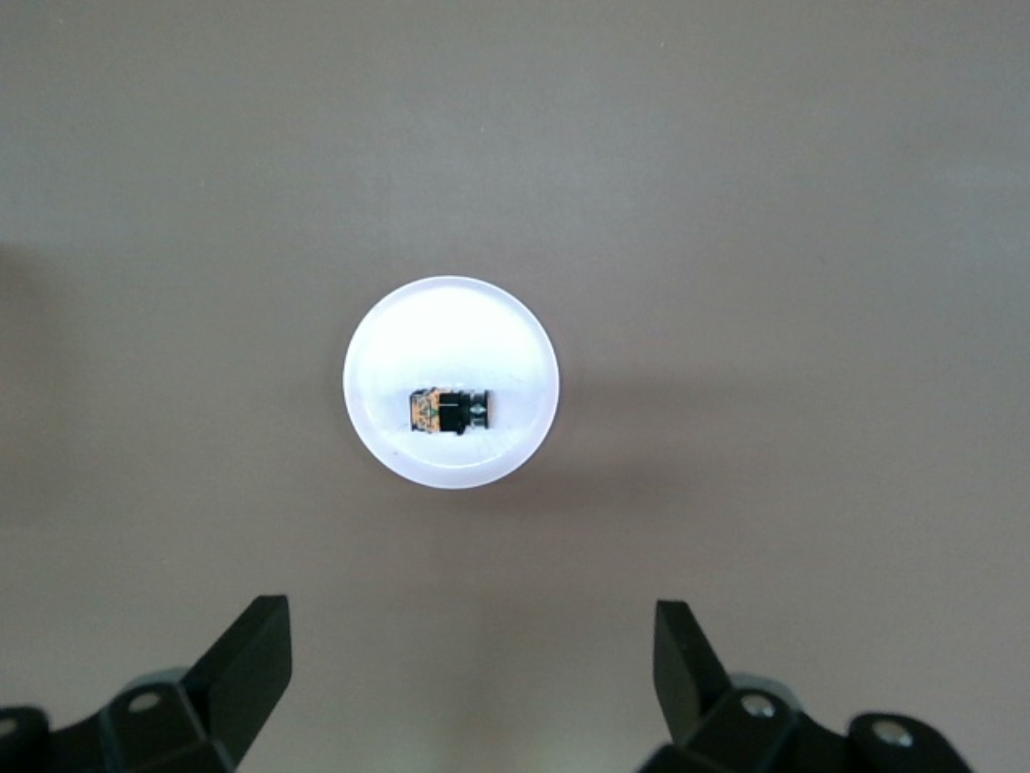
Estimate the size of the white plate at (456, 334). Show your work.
True span ~ 18.6 cm
Edge pixels: (343, 383), (559, 383)
Apparent span = 559 - 343 = 216 px
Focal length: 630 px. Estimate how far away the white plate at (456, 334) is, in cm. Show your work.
Distance from the camera = focal length * true span / apparent span = 630 * 18.6 / 216 = 54.2 cm
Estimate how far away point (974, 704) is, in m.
0.598
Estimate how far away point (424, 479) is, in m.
0.552
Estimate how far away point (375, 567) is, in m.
0.583
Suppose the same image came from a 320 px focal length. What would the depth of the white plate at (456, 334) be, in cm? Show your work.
Distance from the camera = focal length * true span / apparent span = 320 * 18.6 / 216 = 27.6 cm
